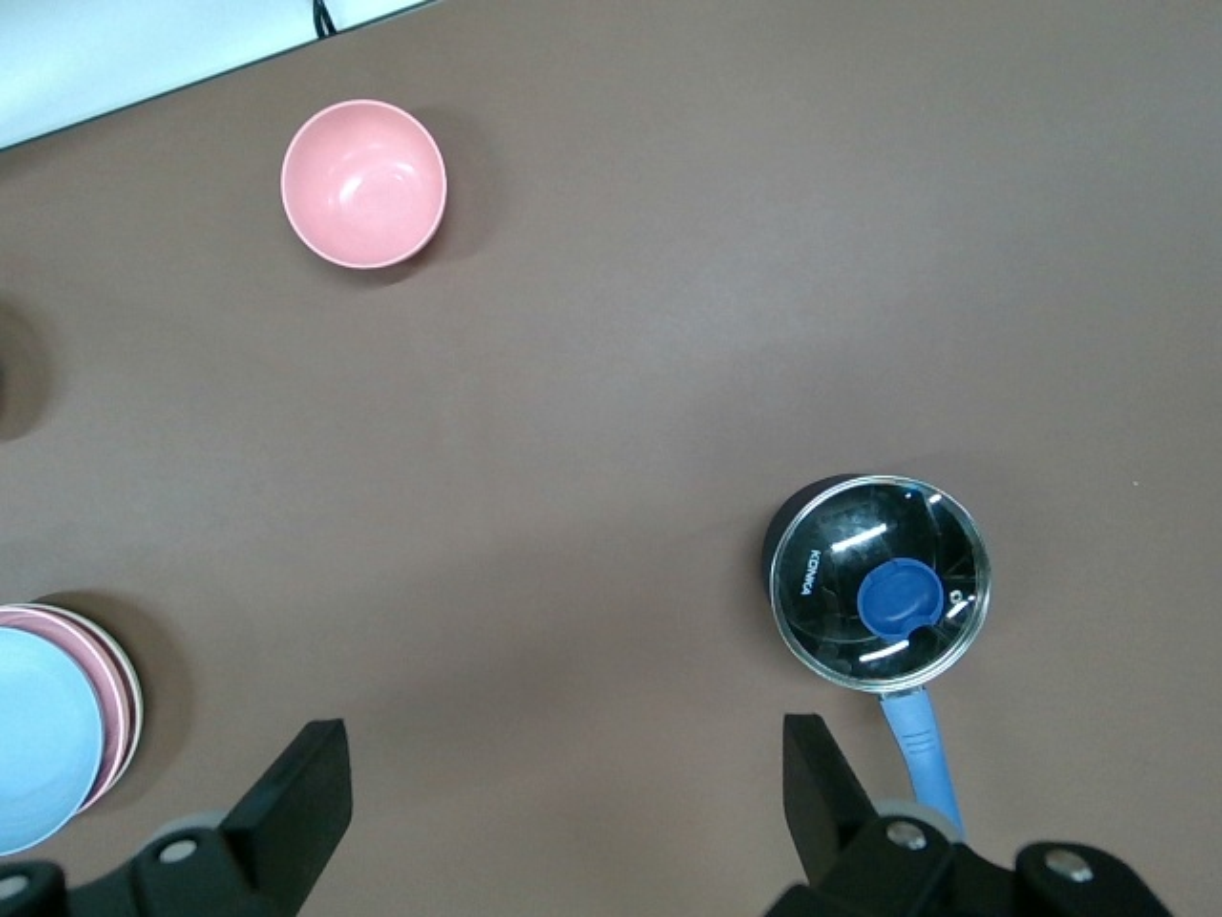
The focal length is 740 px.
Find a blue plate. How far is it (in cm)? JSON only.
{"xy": [37, 742], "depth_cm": 61.9}
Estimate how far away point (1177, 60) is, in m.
0.608
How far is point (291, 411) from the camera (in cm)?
66.6
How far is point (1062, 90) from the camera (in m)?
0.613
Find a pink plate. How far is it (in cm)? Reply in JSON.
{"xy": [109, 684], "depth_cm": 62.2}
